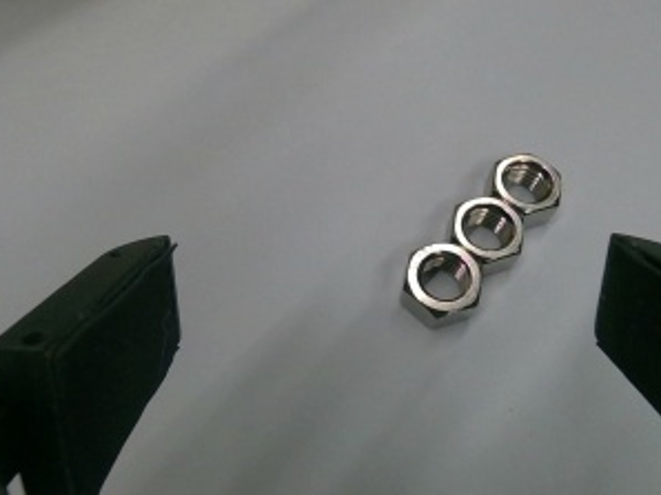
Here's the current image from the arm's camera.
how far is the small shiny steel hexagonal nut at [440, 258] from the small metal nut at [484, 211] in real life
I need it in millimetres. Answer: Approximately 22 millimetres.
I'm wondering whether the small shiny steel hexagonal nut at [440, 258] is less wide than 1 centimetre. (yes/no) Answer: No.
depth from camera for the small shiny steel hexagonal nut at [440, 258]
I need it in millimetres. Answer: Approximately 141 millimetres.
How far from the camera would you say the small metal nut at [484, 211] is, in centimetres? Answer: Approximately 14.9 centimetres.
